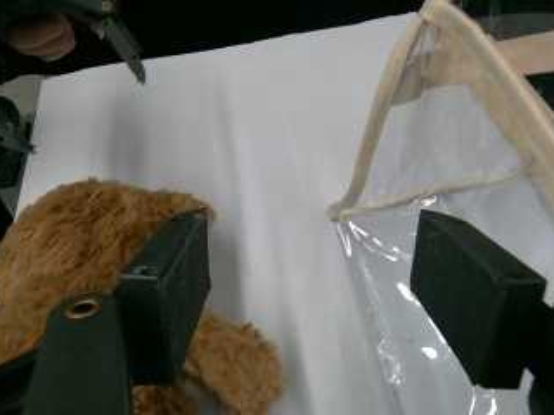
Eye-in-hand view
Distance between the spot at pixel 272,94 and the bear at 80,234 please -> 294 mm
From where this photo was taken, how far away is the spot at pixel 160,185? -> 382 mm
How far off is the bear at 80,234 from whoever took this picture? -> 216 mm
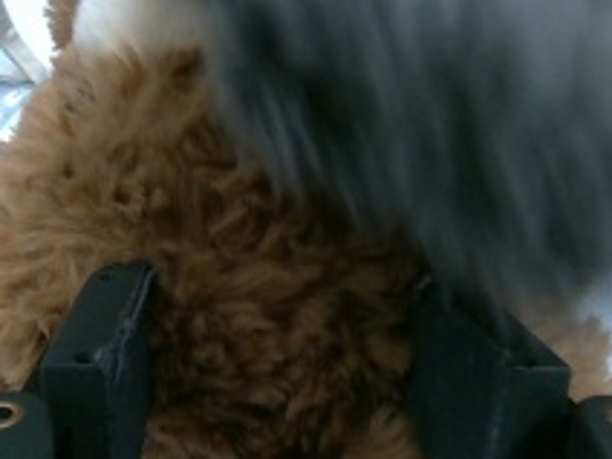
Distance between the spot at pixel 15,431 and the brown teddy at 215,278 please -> 39 mm
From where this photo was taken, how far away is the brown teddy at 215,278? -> 93 mm
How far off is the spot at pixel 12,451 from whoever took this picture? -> 56 mm
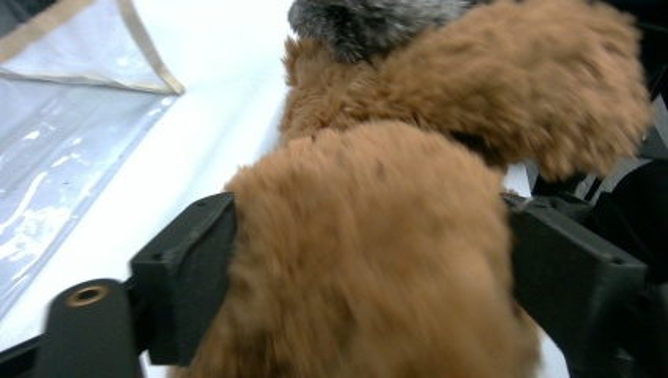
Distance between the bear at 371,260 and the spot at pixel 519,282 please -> 38 mm
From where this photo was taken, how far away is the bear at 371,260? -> 84 mm
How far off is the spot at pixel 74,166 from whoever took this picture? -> 260 mm
